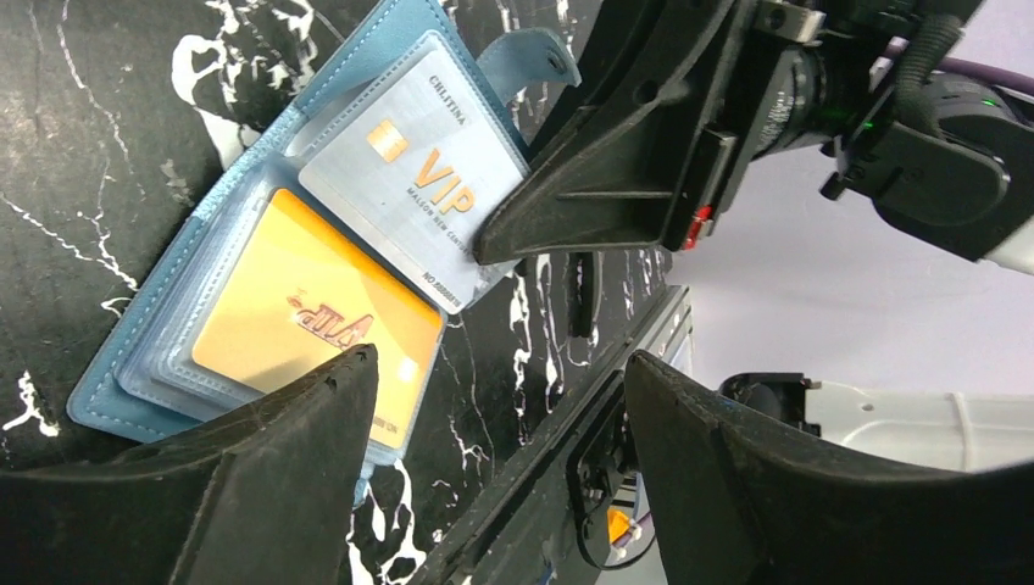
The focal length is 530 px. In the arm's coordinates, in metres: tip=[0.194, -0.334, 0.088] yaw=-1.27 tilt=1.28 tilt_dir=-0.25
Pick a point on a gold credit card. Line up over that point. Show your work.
Gold credit card: pixel (310, 301)
Going straight down, the gripper lands at: (317, 355)
Error right in the picture: about -0.023 m
Error up in the picture: about 0.018 m
Picture right, in the arm's axes = (cos(yaw), sin(yaw)) = (cos(-1.27), sin(-1.27)) = (0.296, -0.955)
Picture up, in the arm's axes = (-sin(yaw), cos(yaw)) = (0.955, 0.296)
Move = error right * picture right + error up * picture up = -0.023 * (0.296, -0.955) + 0.018 * (0.955, 0.296) = (0.010, 0.027) m
New position = tip + move = (0.194, -0.334) + (0.010, 0.027) = (0.204, -0.307) m
Length of the move = sqrt(0.010^2 + 0.027^2) = 0.029 m
Lined up to begin with (within 0.02 m)? 0.029 >= 0.02, so no
